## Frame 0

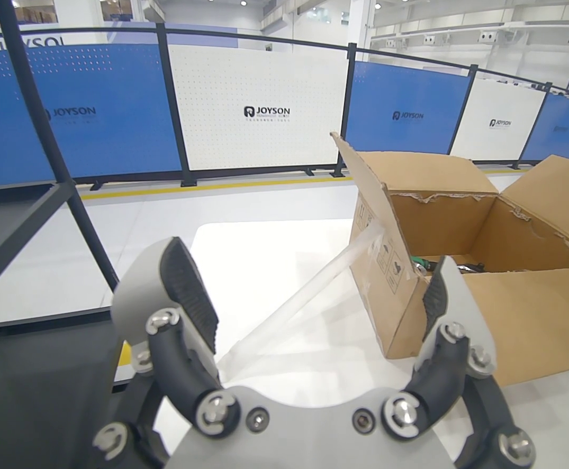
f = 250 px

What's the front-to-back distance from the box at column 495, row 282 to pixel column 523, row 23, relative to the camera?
Approx. 3.67 m.
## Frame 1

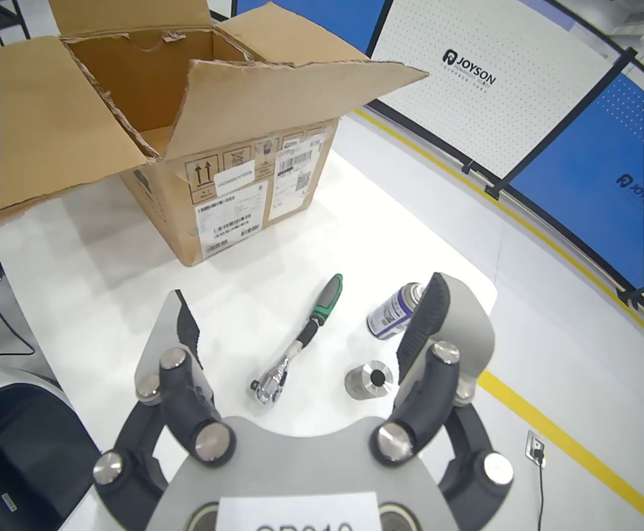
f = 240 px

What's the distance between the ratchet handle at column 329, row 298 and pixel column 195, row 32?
Approx. 0.48 m.
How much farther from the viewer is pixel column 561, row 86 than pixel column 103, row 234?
Approx. 1.08 m.
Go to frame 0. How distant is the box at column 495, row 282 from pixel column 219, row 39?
Approx. 2.36 m.
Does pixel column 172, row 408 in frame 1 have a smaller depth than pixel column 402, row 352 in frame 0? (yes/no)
Yes.
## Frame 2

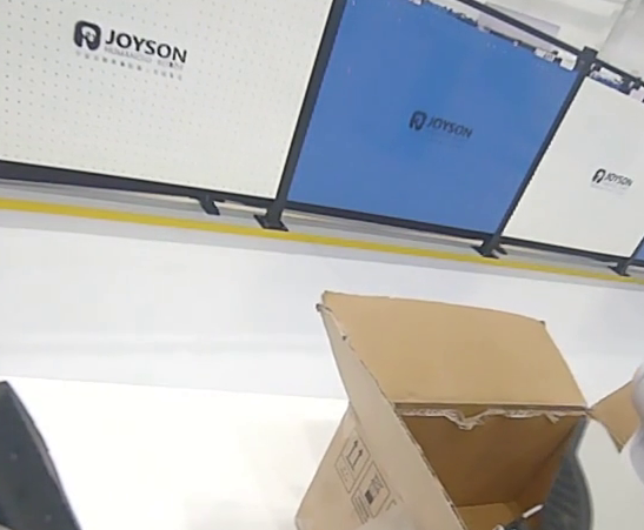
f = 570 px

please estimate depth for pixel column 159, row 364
Approx. 1.65 m.
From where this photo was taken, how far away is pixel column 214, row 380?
Approx. 1.66 m.
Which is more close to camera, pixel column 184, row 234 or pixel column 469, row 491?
Pixel column 469, row 491.
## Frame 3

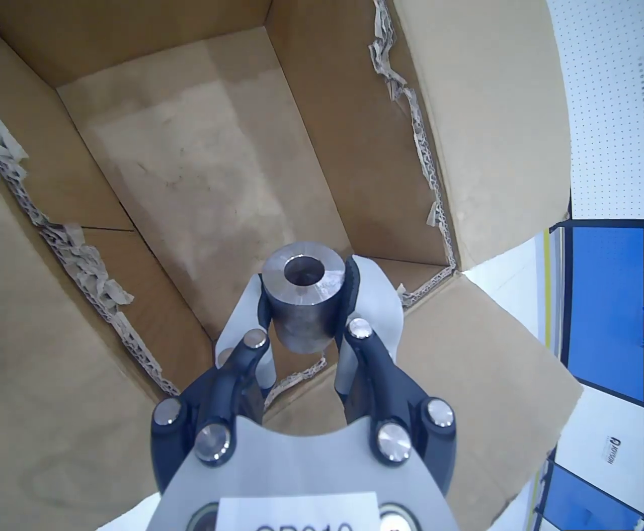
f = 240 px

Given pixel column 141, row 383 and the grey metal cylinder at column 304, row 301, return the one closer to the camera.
The grey metal cylinder at column 304, row 301.
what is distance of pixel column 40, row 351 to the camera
Approx. 0.11 m.
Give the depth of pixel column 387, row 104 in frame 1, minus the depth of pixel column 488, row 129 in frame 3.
1.91 m.
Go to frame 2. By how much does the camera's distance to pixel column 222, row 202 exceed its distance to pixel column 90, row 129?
Approx. 0.44 m.
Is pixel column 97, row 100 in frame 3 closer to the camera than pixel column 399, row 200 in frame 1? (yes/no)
Yes.
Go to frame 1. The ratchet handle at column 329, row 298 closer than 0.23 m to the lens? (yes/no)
No.
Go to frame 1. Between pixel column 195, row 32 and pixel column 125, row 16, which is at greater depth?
Pixel column 195, row 32.
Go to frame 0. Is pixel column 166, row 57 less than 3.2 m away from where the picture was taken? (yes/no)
Yes.
